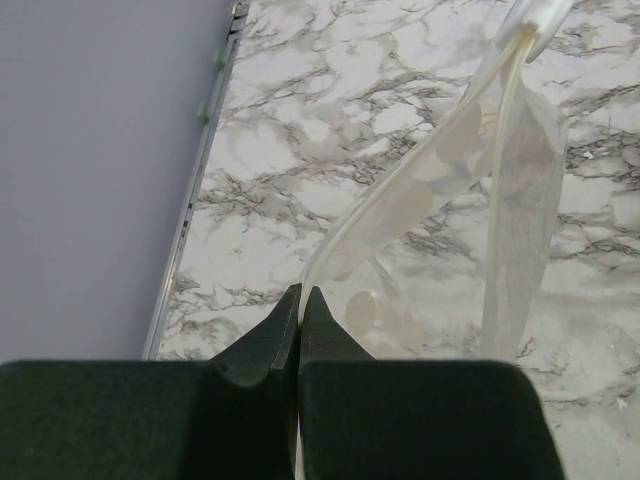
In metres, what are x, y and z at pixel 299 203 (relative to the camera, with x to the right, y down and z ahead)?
(-0.029, -0.050, 0.478)

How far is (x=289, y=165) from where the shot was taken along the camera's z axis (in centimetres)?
50.0

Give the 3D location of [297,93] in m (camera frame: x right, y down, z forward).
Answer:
(-0.035, -0.206, 0.532)

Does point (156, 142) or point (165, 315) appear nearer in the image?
point (165, 315)

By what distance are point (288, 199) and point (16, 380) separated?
458 mm

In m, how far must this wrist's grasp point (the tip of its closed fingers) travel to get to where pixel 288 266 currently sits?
0.31

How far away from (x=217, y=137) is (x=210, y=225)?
0.447 ft

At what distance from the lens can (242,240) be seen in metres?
0.49

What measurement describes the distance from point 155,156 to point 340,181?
0.27 meters

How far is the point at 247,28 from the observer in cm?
61.1

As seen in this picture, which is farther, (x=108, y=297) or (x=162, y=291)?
(x=162, y=291)

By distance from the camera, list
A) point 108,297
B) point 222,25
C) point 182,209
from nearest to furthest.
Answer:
point 108,297, point 182,209, point 222,25

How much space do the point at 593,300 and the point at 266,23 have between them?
570 mm

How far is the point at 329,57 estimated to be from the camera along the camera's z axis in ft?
1.74

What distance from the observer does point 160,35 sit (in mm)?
543

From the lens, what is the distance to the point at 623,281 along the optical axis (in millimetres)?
334

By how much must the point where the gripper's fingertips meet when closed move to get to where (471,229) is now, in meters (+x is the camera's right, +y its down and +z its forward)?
(0.156, -0.034, 0.245)

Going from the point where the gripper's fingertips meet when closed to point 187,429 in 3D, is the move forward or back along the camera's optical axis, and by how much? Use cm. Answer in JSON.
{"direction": "back", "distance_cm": 11.8}

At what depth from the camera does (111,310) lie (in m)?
0.49

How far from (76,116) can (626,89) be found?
580 mm

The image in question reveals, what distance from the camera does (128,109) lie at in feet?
1.64

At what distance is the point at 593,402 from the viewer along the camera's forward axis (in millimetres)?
317

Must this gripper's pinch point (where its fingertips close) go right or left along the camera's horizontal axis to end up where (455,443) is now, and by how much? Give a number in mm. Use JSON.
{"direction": "right", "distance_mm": 17}

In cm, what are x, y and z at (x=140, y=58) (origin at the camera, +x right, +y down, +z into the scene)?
(-24.2, -24.7, 51.4)

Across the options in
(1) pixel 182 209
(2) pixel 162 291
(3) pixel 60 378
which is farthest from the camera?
(1) pixel 182 209

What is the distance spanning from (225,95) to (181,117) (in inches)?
2.90

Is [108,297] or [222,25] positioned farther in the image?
[222,25]
